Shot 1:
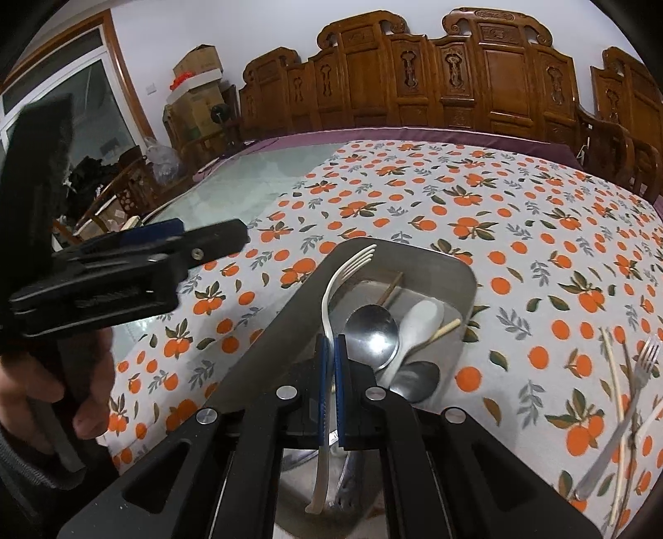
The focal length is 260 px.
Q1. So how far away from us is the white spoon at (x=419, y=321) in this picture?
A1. Roughly 0.190 meters.

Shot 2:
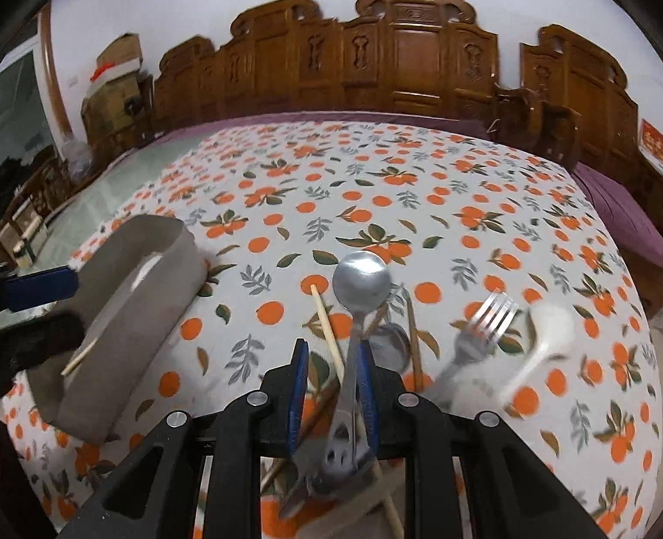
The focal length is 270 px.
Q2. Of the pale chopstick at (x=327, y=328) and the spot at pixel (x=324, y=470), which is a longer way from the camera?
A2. The pale chopstick at (x=327, y=328).

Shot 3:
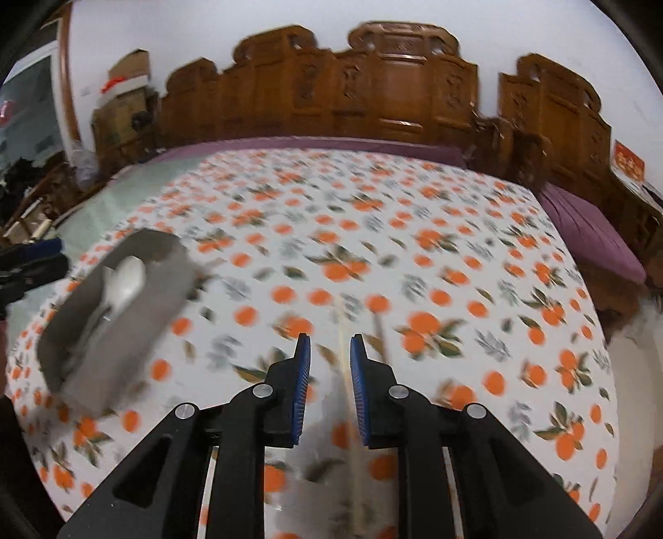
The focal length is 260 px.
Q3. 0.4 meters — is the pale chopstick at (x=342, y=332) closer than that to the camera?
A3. Yes.

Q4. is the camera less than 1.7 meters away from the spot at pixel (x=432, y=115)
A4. Yes.

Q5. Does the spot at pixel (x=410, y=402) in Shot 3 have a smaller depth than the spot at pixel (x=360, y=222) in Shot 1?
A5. Yes.

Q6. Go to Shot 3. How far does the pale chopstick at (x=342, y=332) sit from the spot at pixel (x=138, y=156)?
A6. Roughly 2.085 meters.

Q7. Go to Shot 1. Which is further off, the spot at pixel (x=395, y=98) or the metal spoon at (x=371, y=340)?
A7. The spot at pixel (x=395, y=98).

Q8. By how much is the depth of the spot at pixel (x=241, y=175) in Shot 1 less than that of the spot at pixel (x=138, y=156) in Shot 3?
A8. 0.674 meters.

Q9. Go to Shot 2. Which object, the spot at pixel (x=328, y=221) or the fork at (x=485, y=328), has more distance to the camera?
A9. The spot at pixel (x=328, y=221).

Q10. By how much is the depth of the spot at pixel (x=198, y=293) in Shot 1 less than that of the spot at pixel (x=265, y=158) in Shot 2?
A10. 0.088 meters.

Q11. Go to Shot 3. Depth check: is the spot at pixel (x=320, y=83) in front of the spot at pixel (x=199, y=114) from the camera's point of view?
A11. Yes.

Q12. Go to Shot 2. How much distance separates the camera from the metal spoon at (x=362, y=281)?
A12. Roughly 0.186 meters.

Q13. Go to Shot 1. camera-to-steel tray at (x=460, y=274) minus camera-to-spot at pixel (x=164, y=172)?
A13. Roughly -1.256 meters.

